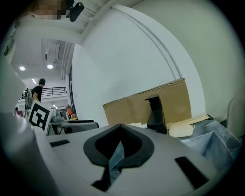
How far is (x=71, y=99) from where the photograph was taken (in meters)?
3.418

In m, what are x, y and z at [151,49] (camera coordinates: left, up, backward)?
(-0.178, 0.287, -0.265)

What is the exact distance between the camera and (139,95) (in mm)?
310

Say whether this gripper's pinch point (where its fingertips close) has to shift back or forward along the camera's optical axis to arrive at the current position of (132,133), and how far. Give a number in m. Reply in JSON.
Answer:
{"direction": "back", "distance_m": 0.034}

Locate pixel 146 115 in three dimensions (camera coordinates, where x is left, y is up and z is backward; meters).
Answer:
(-0.132, -0.100, -0.297)

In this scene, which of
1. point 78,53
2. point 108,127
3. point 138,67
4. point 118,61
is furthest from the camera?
point 78,53

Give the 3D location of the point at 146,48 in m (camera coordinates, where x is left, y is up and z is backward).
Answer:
(-0.152, 0.304, -0.282)

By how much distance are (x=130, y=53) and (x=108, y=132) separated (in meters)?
0.460

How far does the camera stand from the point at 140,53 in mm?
308

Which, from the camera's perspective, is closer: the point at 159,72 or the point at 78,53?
the point at 159,72

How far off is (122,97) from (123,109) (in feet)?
0.303

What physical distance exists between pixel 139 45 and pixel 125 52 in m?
0.115

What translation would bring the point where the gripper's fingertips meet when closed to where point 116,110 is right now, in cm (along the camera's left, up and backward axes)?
(3.5, -4.9, -32.4)

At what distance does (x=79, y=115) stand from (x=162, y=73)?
1996mm

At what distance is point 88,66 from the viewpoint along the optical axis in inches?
29.43

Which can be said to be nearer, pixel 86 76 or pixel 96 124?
pixel 96 124

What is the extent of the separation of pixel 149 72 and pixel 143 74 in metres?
0.041

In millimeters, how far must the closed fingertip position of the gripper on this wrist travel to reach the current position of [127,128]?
24

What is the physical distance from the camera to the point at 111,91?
48.9 centimetres

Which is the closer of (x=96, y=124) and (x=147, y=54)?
(x=96, y=124)

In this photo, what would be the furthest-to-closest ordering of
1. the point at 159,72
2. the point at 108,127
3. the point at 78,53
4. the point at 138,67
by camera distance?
the point at 78,53, the point at 138,67, the point at 159,72, the point at 108,127

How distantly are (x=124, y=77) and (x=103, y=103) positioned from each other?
34.0cm

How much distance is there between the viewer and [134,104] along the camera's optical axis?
33.4cm

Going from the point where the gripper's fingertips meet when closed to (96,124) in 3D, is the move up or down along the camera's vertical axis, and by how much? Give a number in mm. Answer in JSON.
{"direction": "down", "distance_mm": 24}

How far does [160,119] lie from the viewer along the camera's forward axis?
0.416 ft

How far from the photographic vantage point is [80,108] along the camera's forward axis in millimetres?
1200

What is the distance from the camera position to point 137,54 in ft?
1.059
